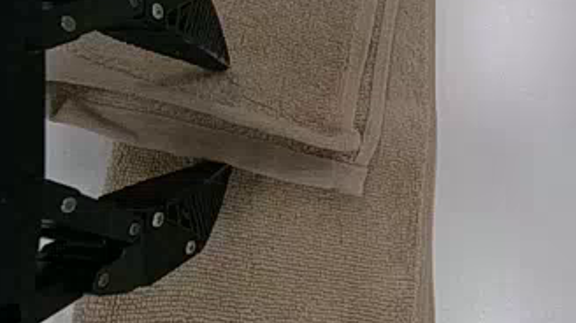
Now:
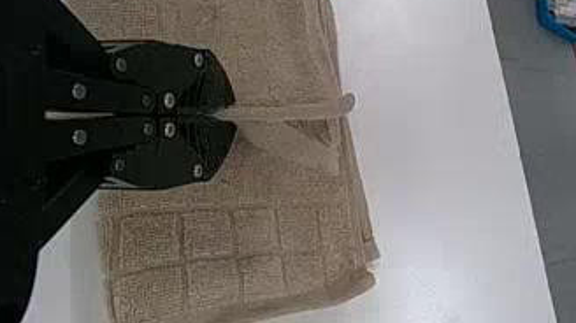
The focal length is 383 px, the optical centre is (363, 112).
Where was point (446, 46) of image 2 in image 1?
out of view
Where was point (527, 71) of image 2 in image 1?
out of view
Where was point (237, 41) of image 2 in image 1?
[346, 253]
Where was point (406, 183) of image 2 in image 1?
out of view
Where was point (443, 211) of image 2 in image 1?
out of view
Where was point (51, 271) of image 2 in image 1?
out of view
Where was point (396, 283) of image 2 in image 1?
out of view
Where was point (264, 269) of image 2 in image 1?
out of view
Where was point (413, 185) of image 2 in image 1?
out of view
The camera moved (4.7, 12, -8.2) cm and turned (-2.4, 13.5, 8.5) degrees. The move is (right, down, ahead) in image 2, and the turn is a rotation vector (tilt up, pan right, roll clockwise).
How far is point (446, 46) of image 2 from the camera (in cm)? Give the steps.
Same point in image 1: out of view, so can't triangulate
Depth ≈ 38.6 cm
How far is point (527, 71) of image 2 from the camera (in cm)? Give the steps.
Same point in image 1: out of view, so can't triangulate
Depth ≈ 175.5 cm
